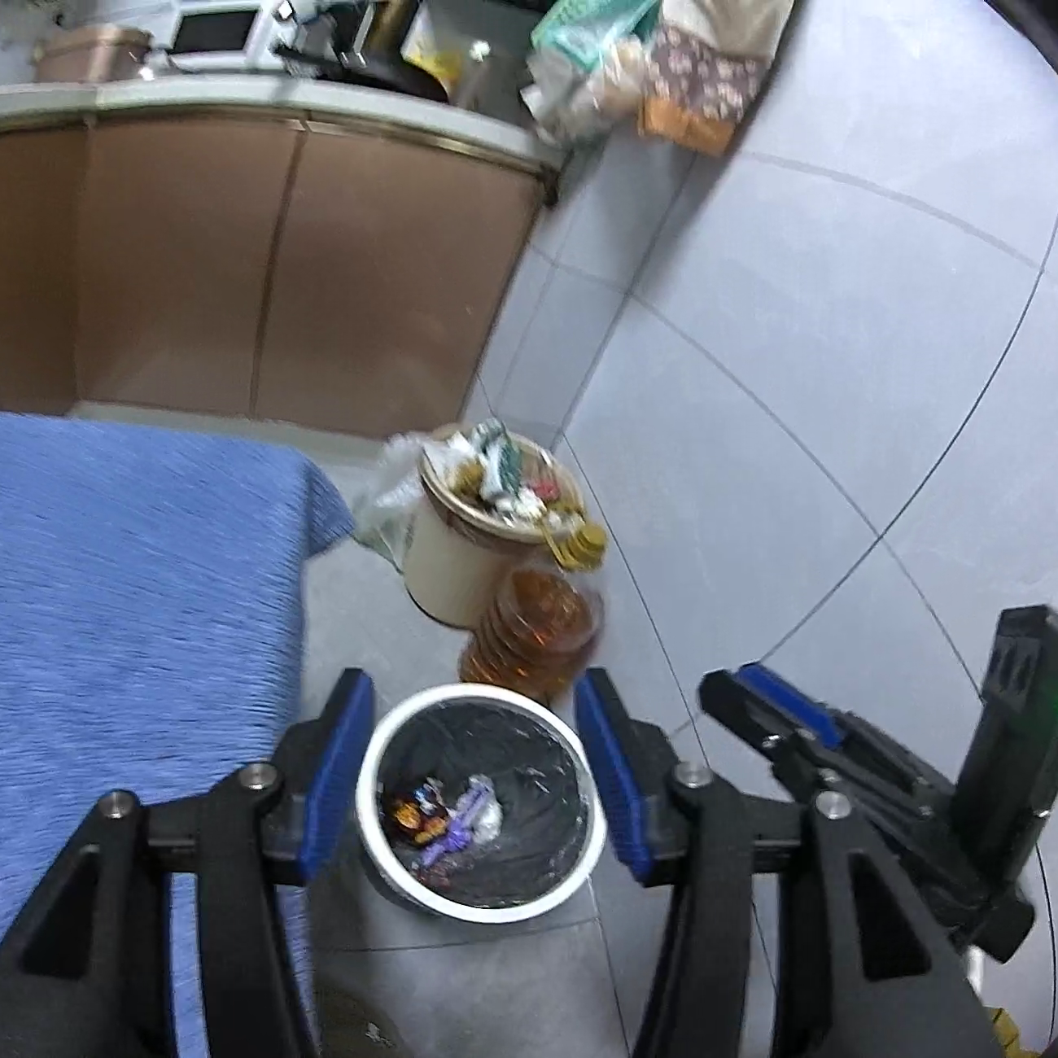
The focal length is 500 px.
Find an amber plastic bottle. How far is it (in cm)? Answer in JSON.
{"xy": [533, 640], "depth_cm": 67.0}
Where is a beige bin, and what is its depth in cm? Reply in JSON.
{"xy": [461, 553], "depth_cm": 75.4}
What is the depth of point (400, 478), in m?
0.847
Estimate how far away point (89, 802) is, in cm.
14.8
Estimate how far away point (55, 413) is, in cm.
74.0
